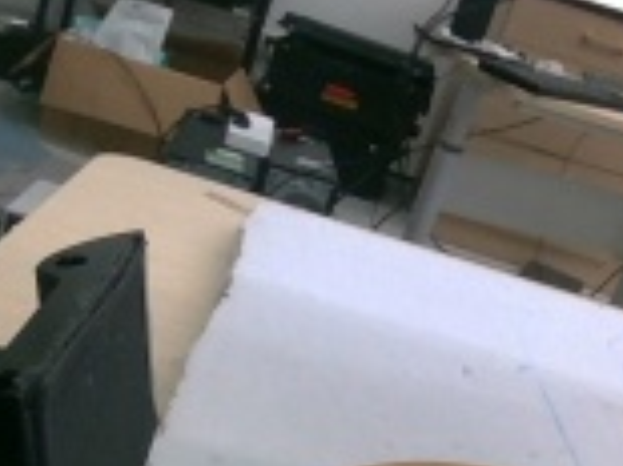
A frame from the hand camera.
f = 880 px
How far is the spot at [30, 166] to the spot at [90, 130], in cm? around 33.8 cm
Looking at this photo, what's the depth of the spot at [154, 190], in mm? around 487 mm
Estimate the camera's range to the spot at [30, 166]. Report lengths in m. around 2.416 m
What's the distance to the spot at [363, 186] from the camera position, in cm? around 275.9 cm
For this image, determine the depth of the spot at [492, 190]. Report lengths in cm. around 207.9 cm
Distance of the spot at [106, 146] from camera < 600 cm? yes
